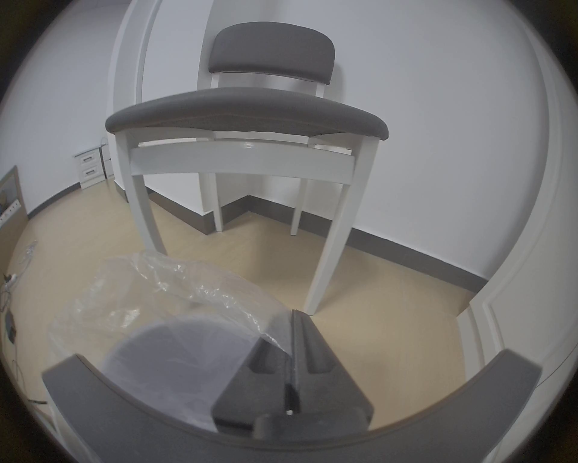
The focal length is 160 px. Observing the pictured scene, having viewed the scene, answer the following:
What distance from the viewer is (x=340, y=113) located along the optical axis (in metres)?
0.131

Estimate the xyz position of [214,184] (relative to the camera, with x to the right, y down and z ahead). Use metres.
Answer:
(-0.276, -0.178, 0.524)

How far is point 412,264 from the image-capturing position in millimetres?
570

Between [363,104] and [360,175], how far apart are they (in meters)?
0.438

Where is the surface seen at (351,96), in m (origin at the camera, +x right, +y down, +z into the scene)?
(0.210, -0.461, 0.404)

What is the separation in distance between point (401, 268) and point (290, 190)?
0.601 metres

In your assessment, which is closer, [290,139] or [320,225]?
[290,139]

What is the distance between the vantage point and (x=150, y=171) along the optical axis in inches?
6.19

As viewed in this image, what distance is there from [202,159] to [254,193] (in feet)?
2.059

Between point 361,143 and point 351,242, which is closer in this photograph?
point 361,143

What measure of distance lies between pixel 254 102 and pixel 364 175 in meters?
0.159

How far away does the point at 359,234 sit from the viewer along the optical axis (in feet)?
2.060

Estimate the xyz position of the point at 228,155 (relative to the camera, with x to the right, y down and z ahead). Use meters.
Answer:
(-0.071, -0.090, 0.164)

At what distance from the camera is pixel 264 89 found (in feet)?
0.392

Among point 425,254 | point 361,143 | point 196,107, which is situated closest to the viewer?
point 196,107

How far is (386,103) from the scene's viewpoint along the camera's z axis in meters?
0.365

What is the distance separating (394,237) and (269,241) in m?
0.520

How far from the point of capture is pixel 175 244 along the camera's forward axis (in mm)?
538

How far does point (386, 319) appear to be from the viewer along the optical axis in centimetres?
38.6

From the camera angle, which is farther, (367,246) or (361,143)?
(367,246)

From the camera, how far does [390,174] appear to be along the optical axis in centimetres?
47.4

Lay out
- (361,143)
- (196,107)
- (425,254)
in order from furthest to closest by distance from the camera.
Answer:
(425,254), (361,143), (196,107)
